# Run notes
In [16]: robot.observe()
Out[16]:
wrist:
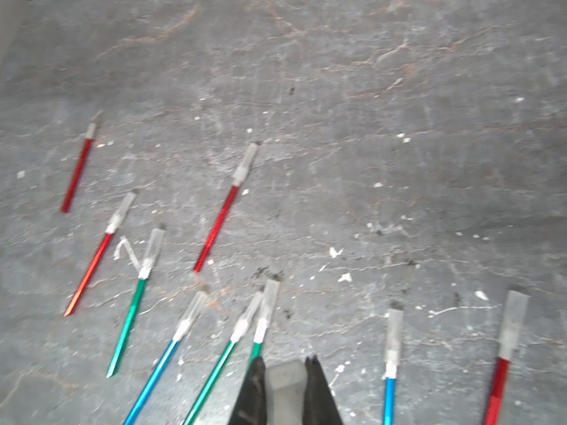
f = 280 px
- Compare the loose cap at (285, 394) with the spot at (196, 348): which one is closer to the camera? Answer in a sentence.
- Of the loose cap at (285, 394) and the spot at (196, 348), the shallower in depth is the loose cap at (285, 394).
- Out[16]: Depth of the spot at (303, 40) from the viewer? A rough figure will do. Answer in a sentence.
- The depth of the spot at (303, 40) is 13 inches.
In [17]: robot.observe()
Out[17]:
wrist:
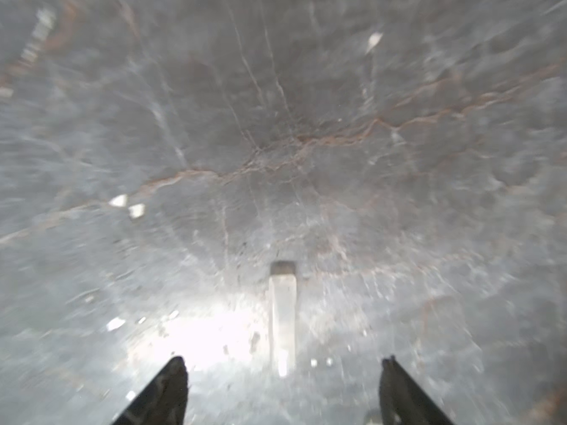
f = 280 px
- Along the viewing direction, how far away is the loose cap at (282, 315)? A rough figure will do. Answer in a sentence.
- The loose cap at (282, 315) appears at a camera distance of 5 inches.
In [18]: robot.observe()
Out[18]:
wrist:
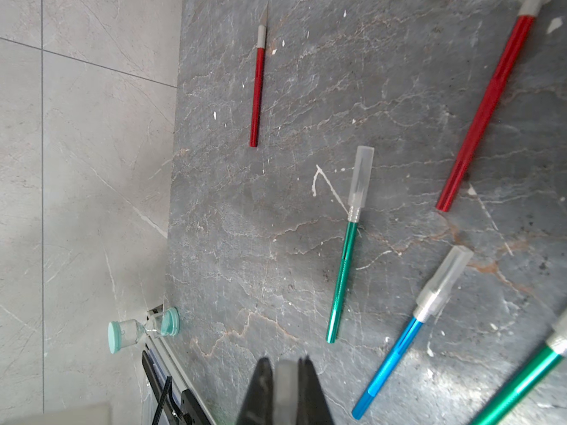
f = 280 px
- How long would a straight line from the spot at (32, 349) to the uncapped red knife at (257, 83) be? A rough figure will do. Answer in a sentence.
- As the crow flies, the spot at (32, 349) to the uncapped red knife at (257, 83) is 22 inches.
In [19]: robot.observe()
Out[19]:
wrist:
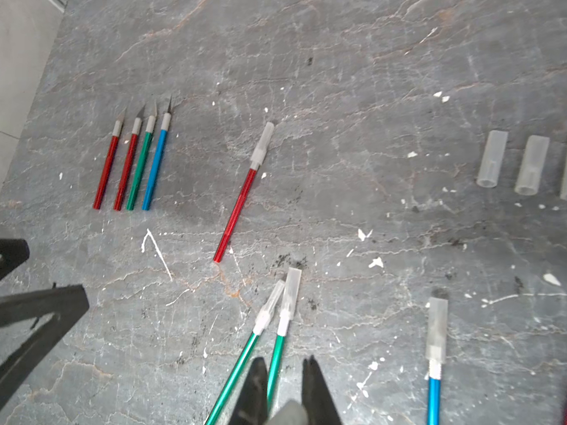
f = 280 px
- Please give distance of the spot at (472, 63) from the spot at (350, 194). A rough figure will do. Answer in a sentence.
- The straight-line distance between the spot at (472, 63) and the spot at (350, 194) is 6 inches.
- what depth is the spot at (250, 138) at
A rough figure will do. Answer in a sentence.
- Looking through the camera, the spot at (250, 138) is about 12 inches away.
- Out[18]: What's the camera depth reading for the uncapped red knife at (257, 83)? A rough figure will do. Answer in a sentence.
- As far as I can tell, the uncapped red knife at (257, 83) is 12 inches from the camera.
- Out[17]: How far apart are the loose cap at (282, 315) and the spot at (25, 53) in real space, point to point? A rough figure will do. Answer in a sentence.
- The distance of the loose cap at (282, 315) from the spot at (25, 53) is about 5 inches.
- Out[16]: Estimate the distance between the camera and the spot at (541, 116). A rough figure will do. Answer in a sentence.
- The spot at (541, 116) appears at a camera distance of 10 inches.
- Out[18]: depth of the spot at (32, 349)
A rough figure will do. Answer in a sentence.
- The photo places the spot at (32, 349) at a depth of 20 inches.
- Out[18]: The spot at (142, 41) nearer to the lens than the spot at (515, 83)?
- No
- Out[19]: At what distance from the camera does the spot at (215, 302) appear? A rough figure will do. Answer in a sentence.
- The photo places the spot at (215, 302) at a depth of 11 inches.
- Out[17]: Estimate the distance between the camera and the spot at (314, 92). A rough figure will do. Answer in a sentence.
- The spot at (314, 92) has a depth from the camera of 4 inches.
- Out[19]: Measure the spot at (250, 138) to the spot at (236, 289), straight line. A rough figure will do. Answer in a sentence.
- From the spot at (250, 138) to the spot at (236, 289) it is 6 inches.
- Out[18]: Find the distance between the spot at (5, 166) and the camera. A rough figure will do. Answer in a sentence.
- Measured from the camera, the spot at (5, 166) is 17 inches away.
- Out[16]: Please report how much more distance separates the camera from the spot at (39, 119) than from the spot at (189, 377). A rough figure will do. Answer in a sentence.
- Along the viewing axis, the spot at (39, 119) lies beyond the spot at (189, 377) by 5 inches.
